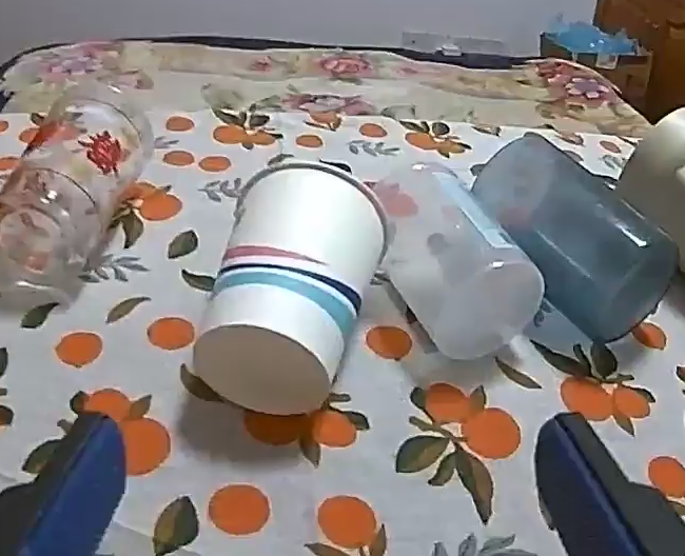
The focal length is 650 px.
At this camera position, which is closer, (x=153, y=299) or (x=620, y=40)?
(x=153, y=299)

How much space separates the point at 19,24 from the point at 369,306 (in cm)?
215.0

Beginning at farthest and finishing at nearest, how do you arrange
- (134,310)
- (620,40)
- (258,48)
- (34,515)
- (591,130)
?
(620,40) > (258,48) > (591,130) > (134,310) > (34,515)

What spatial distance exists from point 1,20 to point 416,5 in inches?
57.66

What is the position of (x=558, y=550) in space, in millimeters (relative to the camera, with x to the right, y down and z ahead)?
(77, 98, 208)

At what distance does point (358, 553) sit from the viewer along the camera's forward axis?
203 millimetres

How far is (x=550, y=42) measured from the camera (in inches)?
76.36

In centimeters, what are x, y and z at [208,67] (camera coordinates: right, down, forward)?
(-27.8, -43.4, 127.6)

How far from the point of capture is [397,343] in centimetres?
28.8

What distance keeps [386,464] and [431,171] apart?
0.14m

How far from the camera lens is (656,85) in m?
1.89

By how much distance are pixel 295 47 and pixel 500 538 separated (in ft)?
4.59

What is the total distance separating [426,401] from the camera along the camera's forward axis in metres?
0.26

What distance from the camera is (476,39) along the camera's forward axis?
2241 millimetres

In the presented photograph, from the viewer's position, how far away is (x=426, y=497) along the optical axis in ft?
0.74

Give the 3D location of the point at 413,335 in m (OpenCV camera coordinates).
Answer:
(0.032, 0.026, 0.294)

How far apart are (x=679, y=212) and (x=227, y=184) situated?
0.865ft

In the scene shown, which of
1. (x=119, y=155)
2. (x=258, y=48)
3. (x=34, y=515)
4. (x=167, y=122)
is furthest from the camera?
(x=258, y=48)

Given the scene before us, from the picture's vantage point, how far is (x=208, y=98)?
45.50 inches

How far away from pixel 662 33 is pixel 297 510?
2.12 metres

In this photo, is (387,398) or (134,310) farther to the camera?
(134,310)

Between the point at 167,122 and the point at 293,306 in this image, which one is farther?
the point at 167,122

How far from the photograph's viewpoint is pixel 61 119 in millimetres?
299
